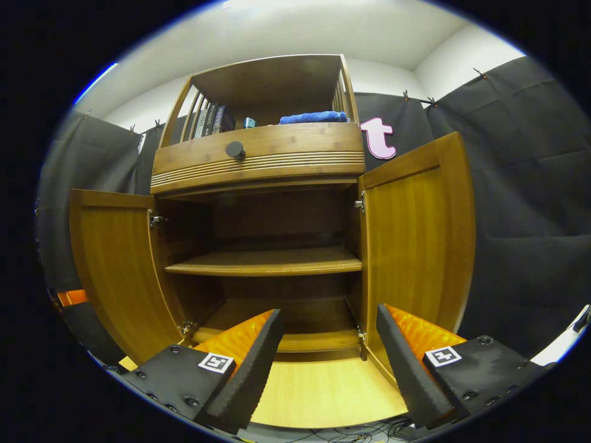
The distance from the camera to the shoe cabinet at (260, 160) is 16.9 inches.
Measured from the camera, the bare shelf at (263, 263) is 20.7 inches away.
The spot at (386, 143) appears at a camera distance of 38.3 inches.
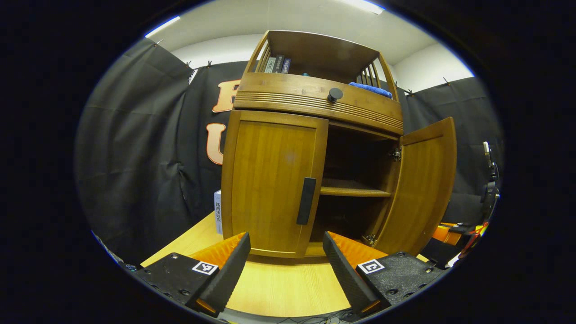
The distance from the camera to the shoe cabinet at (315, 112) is 13.8 inches.
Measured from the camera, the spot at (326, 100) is 13.8 inches away.
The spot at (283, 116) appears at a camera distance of 13.8 inches.
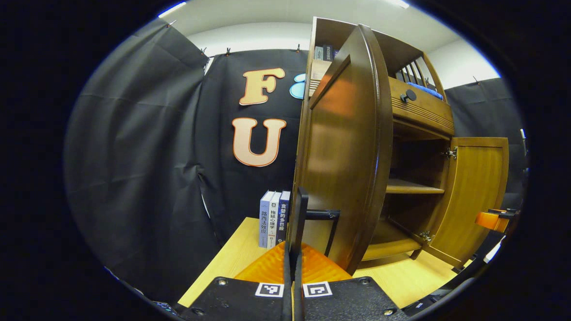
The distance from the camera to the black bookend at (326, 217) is 4.8 inches.
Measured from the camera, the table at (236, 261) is 16.7 inches away.
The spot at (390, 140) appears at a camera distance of 3.3 inches.
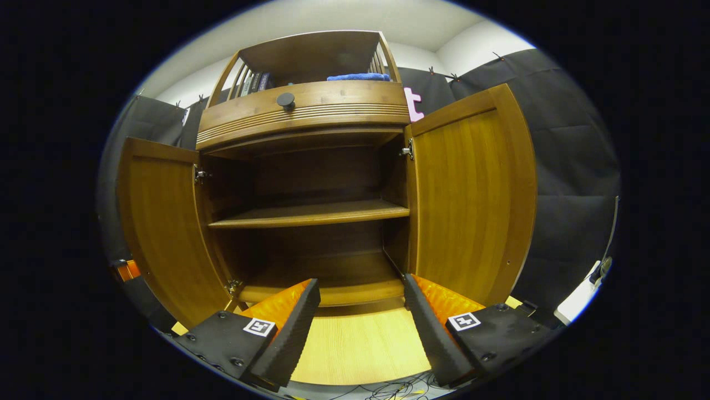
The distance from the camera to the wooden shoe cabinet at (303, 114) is 13.5 inches.
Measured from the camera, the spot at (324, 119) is 13.8 inches away.
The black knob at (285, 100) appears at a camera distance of 11.7 inches.
